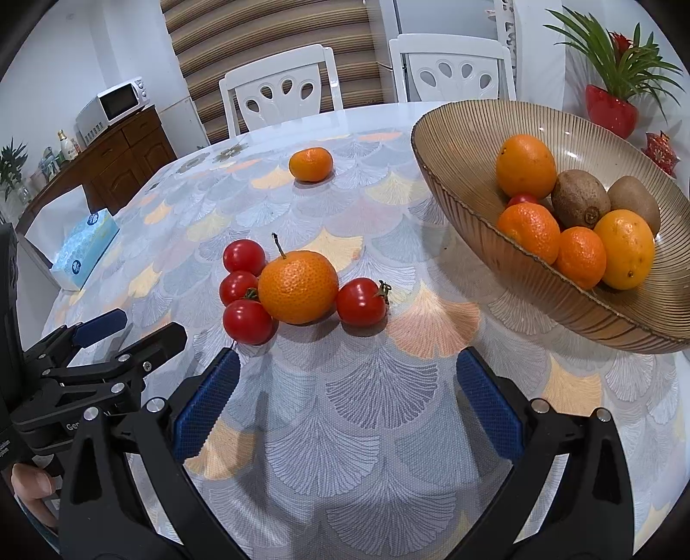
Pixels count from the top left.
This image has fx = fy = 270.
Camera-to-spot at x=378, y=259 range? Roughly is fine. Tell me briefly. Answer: 179mm, roughly.
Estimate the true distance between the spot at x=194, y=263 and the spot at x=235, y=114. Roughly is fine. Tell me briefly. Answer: It's about 717mm.
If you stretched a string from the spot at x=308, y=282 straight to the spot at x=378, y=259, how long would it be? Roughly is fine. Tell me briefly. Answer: It comes to 63mm.
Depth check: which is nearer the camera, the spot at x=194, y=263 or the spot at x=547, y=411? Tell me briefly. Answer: Going with the spot at x=547, y=411.
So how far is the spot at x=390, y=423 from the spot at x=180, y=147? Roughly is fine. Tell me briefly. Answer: Close to 2229mm.
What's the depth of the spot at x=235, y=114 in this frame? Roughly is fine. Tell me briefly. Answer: Maybe 679mm.
